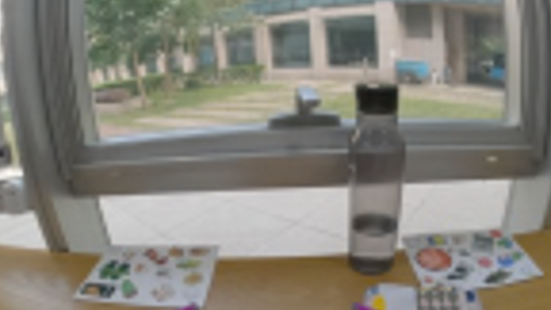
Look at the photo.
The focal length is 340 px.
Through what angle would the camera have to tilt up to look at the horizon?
18°
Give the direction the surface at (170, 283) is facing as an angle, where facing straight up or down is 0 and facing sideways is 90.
0°
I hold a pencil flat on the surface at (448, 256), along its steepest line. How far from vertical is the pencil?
89°
